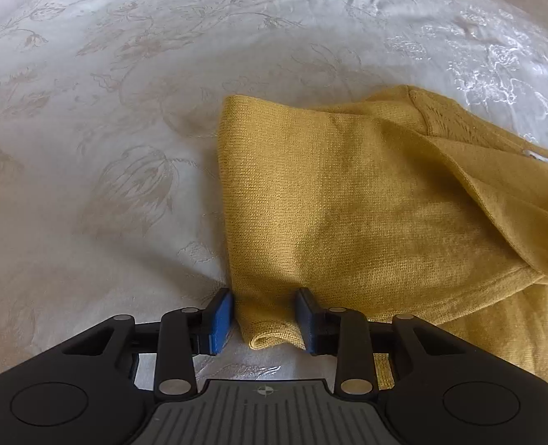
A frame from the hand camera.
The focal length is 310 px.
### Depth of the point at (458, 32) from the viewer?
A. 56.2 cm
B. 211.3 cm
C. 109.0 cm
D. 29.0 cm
D.

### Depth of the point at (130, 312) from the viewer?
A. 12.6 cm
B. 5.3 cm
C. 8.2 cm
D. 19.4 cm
A.

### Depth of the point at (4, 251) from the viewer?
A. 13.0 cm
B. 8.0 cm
A.

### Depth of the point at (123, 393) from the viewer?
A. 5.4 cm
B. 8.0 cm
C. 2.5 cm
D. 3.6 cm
A.

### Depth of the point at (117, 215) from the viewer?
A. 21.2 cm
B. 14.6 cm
B.

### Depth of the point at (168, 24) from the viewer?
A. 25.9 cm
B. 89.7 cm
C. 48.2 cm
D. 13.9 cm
A.

